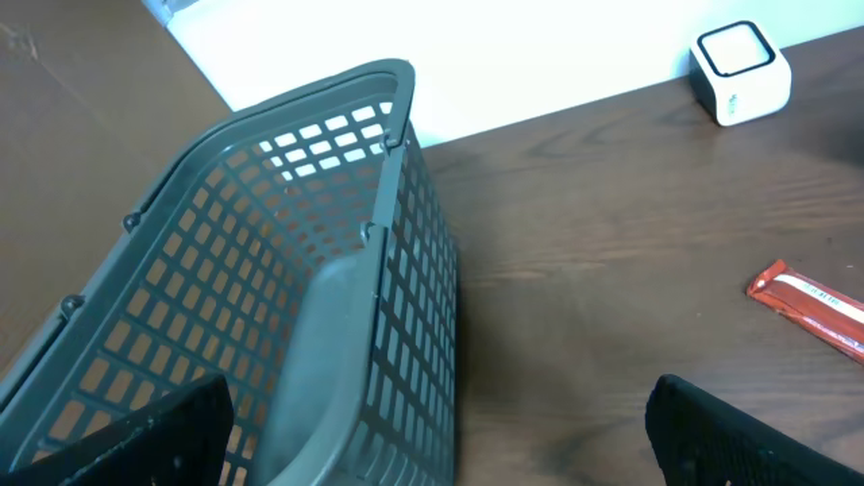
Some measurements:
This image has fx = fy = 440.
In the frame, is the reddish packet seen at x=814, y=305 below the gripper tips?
No.
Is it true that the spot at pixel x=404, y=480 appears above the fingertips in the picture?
No.
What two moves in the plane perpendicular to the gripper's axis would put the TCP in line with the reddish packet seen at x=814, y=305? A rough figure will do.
34 centimeters to the right, 15 centimeters down.
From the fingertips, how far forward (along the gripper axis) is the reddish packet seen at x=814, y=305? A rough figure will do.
Around 25 centimeters.
